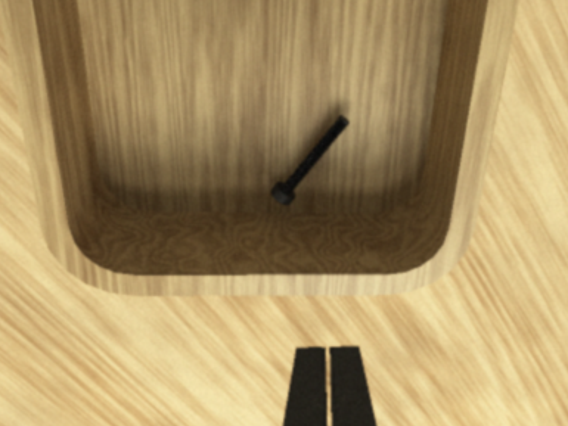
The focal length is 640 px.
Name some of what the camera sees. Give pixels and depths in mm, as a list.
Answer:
- tray (254, 50): 179 mm
- bolt (307, 164): 193 mm

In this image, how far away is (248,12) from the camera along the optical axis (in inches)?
6.83

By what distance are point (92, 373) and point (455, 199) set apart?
155 mm

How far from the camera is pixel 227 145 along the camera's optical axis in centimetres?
19.5

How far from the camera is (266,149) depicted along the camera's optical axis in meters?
0.20

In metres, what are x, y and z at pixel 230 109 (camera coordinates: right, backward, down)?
(-0.016, -0.189, -0.031)

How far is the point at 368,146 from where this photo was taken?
196 mm

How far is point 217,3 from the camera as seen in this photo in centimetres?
17.2

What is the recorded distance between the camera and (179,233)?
0.20m

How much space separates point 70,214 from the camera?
0.561 ft

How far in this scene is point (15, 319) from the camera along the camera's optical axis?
0.23 meters

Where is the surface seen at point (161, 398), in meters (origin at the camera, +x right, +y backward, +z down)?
(-0.047, -0.255, 0.071)

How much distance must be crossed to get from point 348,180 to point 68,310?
0.11 m
